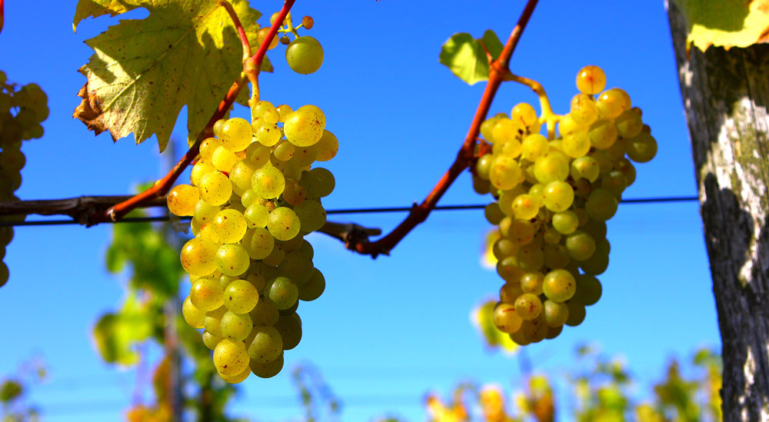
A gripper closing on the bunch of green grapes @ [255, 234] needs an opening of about 2.9 inches.
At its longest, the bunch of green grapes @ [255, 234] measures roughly 5.5 inches.
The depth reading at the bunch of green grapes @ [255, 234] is 18.1 inches.
